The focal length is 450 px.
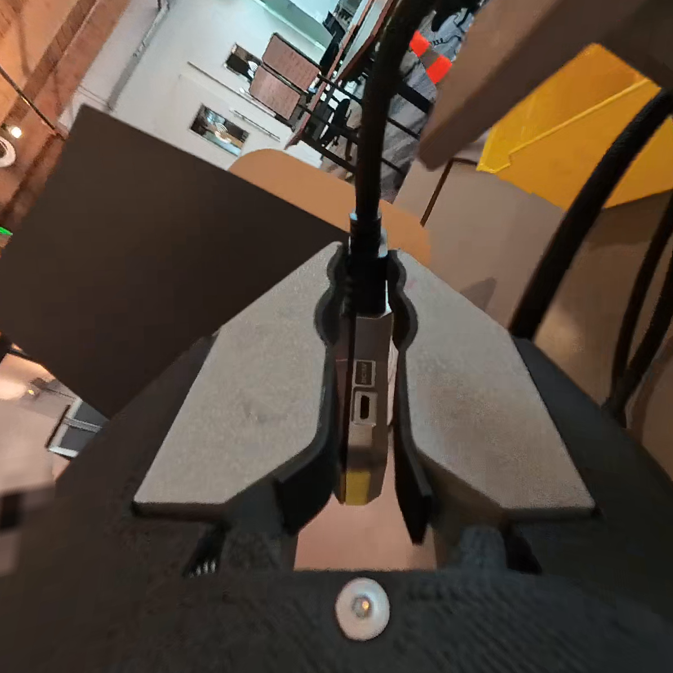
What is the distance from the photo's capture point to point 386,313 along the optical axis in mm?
140

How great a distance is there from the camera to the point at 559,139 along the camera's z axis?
0.910ft

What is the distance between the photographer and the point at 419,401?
0.081 meters

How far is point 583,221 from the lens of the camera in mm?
112

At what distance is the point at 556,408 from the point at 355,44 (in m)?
3.443

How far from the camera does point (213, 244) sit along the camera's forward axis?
1.579 feet

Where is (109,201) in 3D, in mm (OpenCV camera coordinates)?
(-260, -160, 529)

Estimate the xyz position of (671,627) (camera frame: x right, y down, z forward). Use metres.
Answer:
(0.038, 0.033, 0.053)

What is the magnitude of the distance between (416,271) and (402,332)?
0.063ft

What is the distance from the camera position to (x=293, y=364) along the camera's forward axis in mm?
91

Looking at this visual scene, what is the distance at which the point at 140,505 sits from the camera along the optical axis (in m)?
0.069

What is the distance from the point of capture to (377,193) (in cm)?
12.3

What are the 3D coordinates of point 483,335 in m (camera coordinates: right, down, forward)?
(0.031, -0.001, 0.094)

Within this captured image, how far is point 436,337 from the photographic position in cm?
9.4
